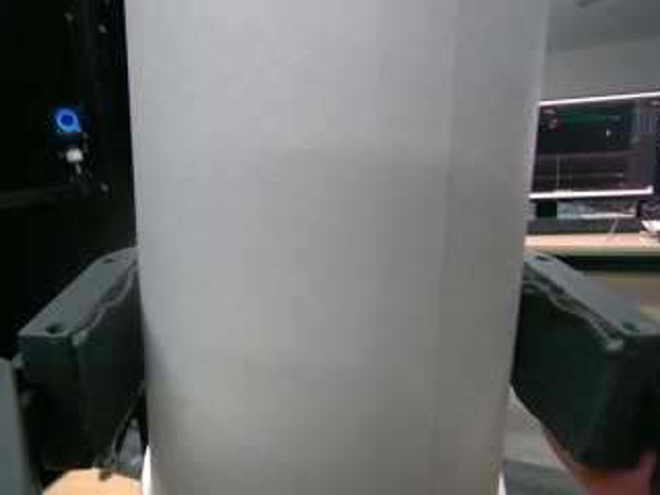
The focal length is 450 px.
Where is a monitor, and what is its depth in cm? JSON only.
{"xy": [599, 159], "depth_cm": 154.1}
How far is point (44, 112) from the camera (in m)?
1.299
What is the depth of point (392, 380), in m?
0.061
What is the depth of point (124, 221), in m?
1.408
